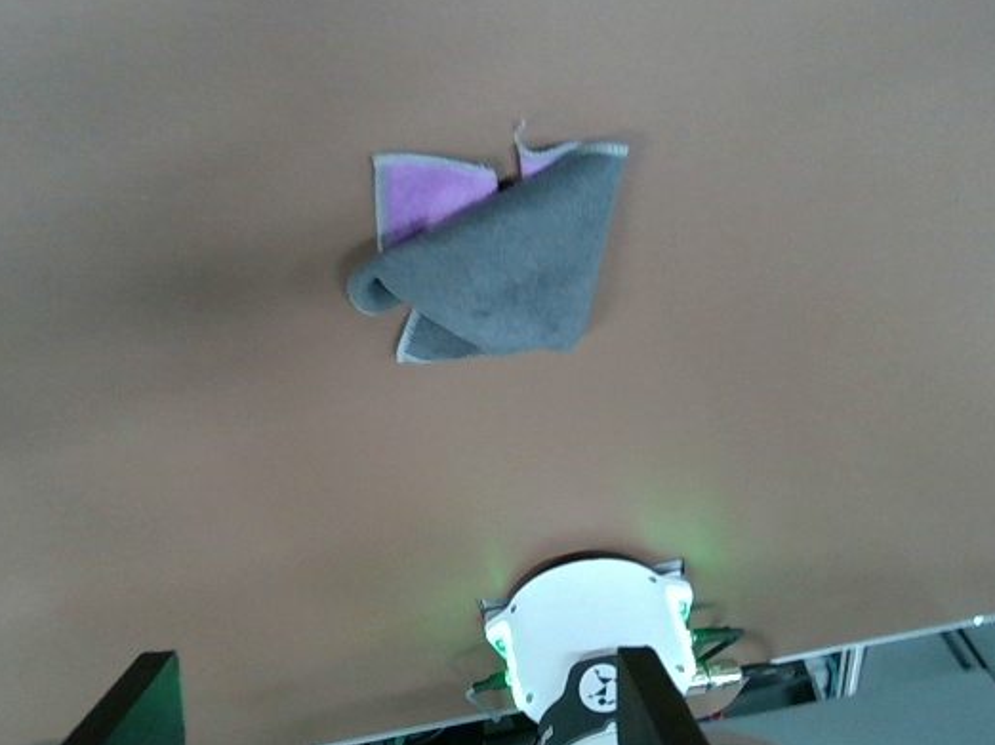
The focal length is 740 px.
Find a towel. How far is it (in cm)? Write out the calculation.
Position in the image: (494, 269)
Edge pixels: (380, 249), (601, 254)
Size in pixels = sqrt((601 - 380)^2 + (254 - 249)^2) = 221 px
Physical size: about 12.8 cm
Distance = focal length * physical size / size in pixels = 740 * 12.8 / 221 = 42.9 cm
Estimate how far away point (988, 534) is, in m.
0.653
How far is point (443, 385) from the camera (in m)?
0.515
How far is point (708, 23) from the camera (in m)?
0.376
